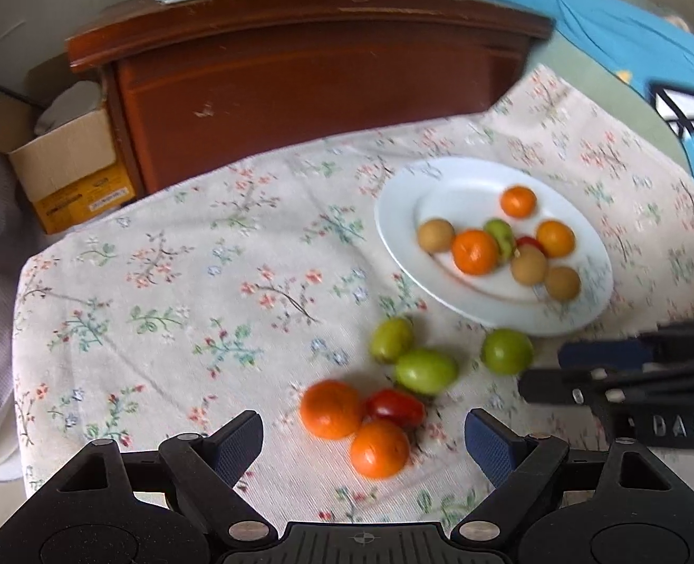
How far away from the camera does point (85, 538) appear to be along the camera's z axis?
0.047 m

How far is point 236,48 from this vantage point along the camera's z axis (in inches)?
10.29

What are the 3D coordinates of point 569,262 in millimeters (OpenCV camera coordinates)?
(183, -20, 290)

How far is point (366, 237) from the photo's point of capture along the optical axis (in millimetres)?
299

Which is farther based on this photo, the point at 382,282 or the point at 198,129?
the point at 198,129

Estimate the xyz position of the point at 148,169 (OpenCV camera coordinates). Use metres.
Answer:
(-0.170, -0.100, 0.300)

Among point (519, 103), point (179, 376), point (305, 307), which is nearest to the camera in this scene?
point (179, 376)

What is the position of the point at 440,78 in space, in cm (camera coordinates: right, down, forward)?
(9.6, -22.1, 37.6)

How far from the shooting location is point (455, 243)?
26.2cm

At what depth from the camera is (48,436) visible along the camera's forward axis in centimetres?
17.2

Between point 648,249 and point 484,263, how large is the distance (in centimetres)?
23.6

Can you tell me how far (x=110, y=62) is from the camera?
223 mm

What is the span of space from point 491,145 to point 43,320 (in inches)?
18.12

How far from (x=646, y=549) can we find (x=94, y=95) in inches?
25.74

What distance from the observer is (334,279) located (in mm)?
265

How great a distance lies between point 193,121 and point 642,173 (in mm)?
440

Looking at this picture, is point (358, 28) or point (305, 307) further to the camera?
point (358, 28)

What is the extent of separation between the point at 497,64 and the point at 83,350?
491 millimetres

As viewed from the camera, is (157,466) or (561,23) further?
(561,23)

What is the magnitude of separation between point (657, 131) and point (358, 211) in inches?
12.96

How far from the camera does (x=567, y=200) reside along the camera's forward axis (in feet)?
1.175

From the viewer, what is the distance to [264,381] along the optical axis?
215mm

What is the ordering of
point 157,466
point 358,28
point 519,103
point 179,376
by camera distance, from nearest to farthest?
1. point 157,466
2. point 179,376
3. point 358,28
4. point 519,103
